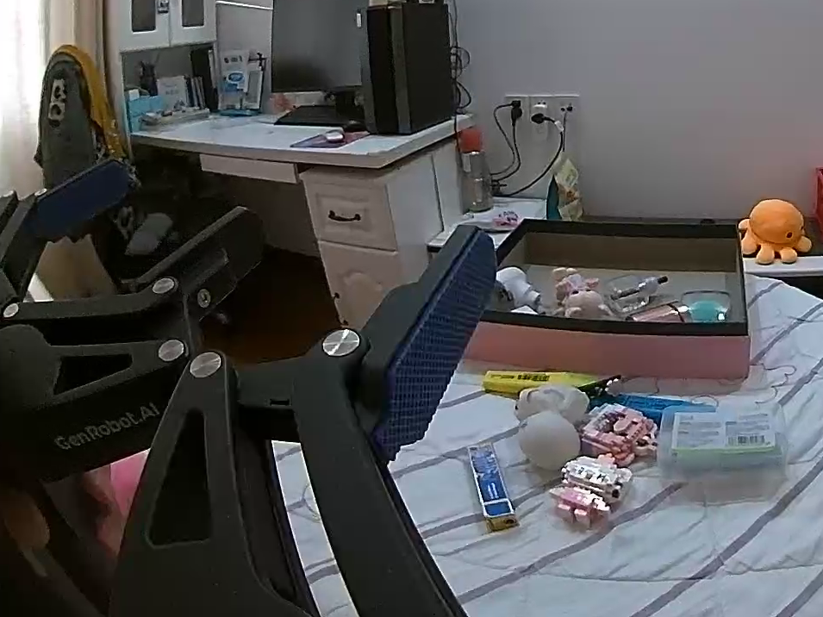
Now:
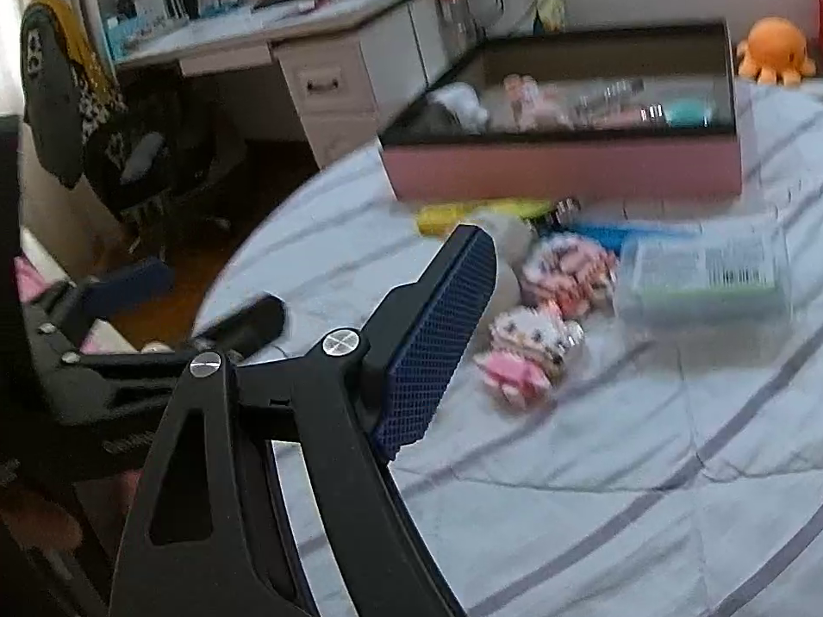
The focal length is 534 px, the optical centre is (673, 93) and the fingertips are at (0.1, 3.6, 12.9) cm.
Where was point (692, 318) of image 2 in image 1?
[713, 467]
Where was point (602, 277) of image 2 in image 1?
[644, 437]
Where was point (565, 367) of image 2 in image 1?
[620, 499]
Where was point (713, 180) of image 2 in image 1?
[726, 366]
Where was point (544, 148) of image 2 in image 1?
[590, 332]
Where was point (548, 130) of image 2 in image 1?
[593, 317]
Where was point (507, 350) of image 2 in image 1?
[577, 485]
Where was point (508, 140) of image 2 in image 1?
[559, 323]
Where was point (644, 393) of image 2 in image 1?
[678, 518]
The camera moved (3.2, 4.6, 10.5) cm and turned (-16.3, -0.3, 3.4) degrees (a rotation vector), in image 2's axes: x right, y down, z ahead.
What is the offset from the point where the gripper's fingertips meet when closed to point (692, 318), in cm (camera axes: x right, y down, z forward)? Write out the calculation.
Match in image 1: (713, 467)
Lens distortion: too large to triangulate
Depth ≈ 24.2 cm
Right of the camera ≈ 0.9 cm
Down from the camera ≈ 10.9 cm
Offset = (right, down, depth) − fingertips = (0.9, 10.9, 24.2) − (0.1, 3.6, 12.9) = (0.8, 7.3, 11.3) cm
Is that point where the fingertips would close? no
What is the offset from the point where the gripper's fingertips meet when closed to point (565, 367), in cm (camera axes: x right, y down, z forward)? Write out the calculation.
Match in image 1: (620, 499)
Lens distortion: noticeable, but triangulation still works here
Without the rotation = (620, 499) rotated by (16.3, 0.3, -3.4) degrees = (647, 299)
Disparity in x = 647 − 565 = 82 px
Pixels from centre = 647 − 673 = -26 px
Depth = (focal length × move right − pixels from centre × move ahead) ÷ disparity = (534 × 3.2 − (-26) × 10.5) ÷ 82 = (1708.8 − (-273)) ÷ 82 = 1981.8 ÷ 82 = 24.2 cm
Right of the camera ≈ -5.5 cm
Down from the camera ≈ 14.0 cm
Offset = (right, down, depth) − fingertips = (-5.5, 14.0, 24.2) − (0.1, 3.6, 12.9) = (-5.6, 10.4, 11.3) cm
Is that point where the fingertips would close? no
